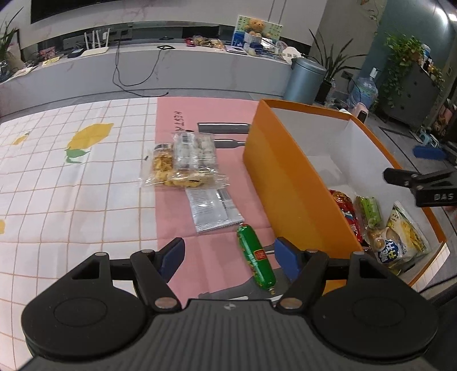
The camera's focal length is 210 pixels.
[INFO] object width the silver packet @ (212,210): 57 mm.
[INFO] the green packet @ (369,211) depth: 288 mm.
[INFO] less depth (the green sausage snack vs the silver packet @ (212,210)): The green sausage snack.
[INFO] the mat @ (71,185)/the blue-grey bin farther from lens: The blue-grey bin.
[INFO] the grey TV bench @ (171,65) z distance from camera: 1197 mm.
[INFO] distance from camera to the yellow-white bag: 232 mm.
